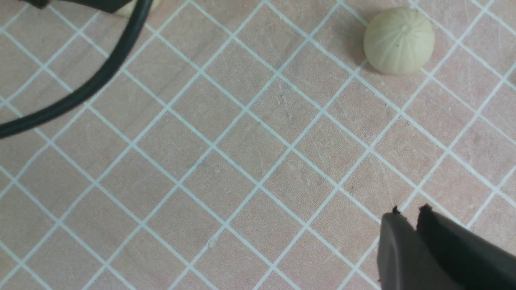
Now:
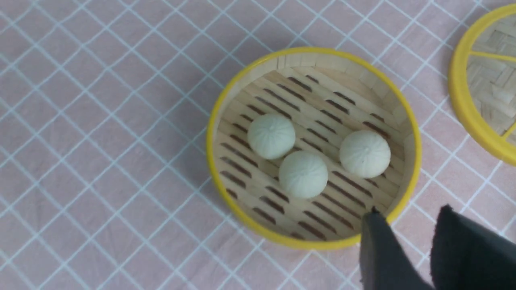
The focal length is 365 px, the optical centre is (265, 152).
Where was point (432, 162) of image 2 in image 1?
out of view
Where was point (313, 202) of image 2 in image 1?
out of view
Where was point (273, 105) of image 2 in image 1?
out of view
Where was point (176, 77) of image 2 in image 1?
out of view
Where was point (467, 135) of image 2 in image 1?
out of view
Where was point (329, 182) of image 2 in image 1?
out of view
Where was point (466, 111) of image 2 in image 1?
out of view
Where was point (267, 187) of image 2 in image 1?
out of view
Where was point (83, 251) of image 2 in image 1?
out of view
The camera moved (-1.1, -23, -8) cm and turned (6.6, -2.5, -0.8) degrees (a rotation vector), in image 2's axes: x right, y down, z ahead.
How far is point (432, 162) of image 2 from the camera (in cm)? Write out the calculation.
In image 1: out of view, so can't triangulate
Depth ≈ 43.7 cm
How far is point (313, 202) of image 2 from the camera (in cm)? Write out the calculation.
In image 1: out of view, so can't triangulate
Depth ≈ 40.3 cm
